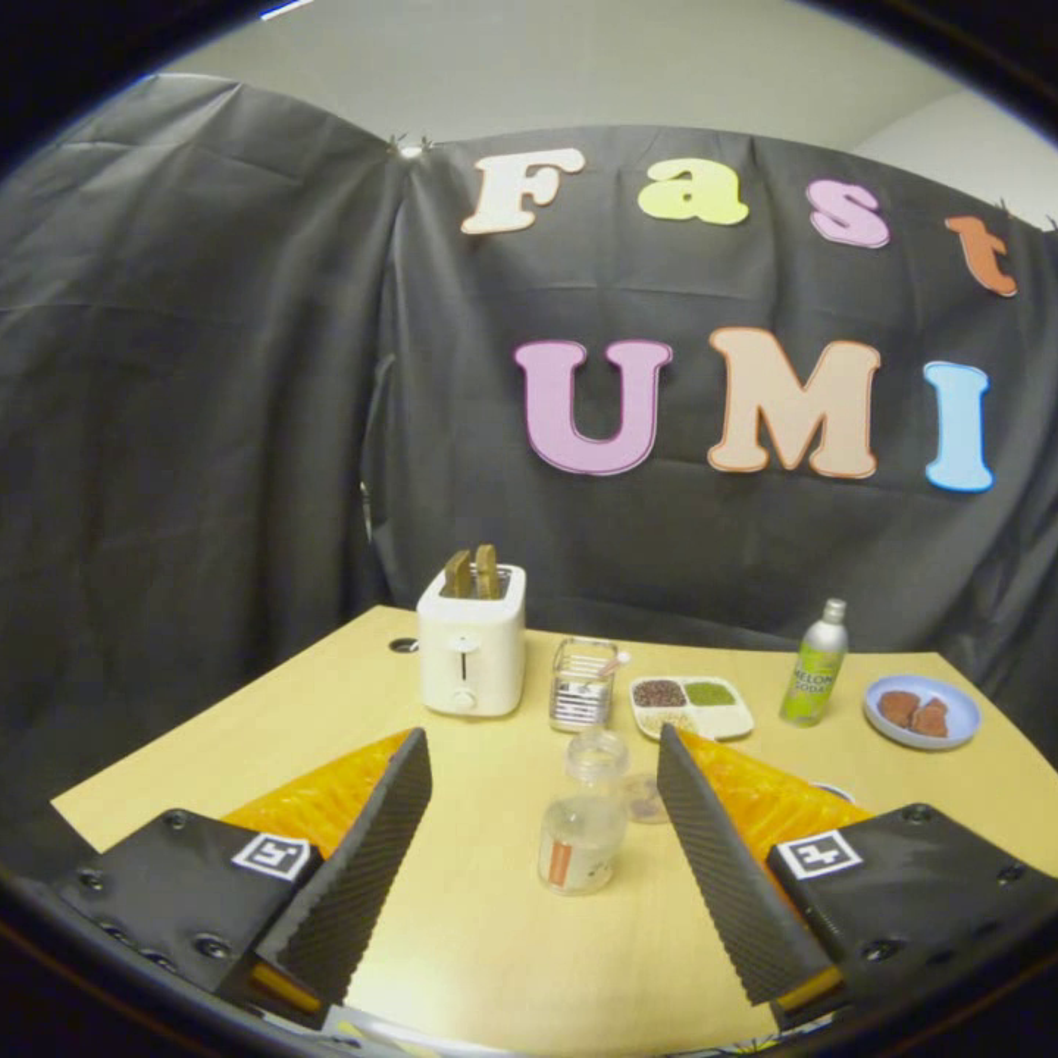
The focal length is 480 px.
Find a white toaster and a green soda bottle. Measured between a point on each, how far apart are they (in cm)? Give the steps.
White toaster: at (468, 626), depth ≈ 51.7 cm
Green soda bottle: at (826, 641), depth ≈ 51.0 cm
Difference across the image ≈ 42.4 cm
Depth difference = 51.7 - 51.0 = 0.7 cm
Distance = √(difference across the image² + depth difference²) = √(42.4² + 0.7²) = 42.4 cm
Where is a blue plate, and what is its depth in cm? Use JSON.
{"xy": [925, 744], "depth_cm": 43.1}
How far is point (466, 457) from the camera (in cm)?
95.6
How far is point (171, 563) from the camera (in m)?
0.591
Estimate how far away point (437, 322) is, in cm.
88.0
